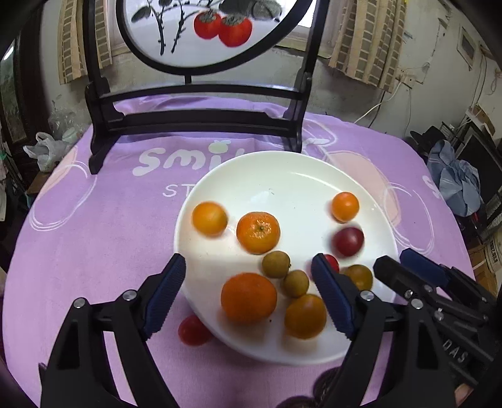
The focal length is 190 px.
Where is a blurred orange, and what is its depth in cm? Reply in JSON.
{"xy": [209, 218], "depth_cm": 18.2}
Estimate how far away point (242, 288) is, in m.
0.136
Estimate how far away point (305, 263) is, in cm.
19.7
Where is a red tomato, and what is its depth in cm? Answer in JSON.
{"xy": [193, 330], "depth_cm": 13.1}
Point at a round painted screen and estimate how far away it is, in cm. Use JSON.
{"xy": [201, 119], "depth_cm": 28.4}
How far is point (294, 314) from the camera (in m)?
0.134
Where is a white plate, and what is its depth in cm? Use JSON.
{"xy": [282, 176], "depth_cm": 25.8}
